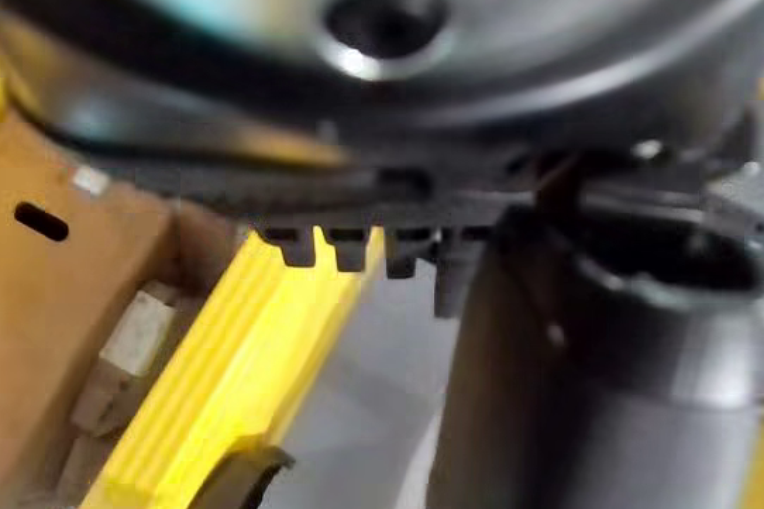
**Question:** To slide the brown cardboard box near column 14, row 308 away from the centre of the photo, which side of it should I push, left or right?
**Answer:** right

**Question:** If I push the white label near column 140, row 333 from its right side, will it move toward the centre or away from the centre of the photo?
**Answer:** away from the centre

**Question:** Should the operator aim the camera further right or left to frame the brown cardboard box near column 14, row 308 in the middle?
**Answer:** left

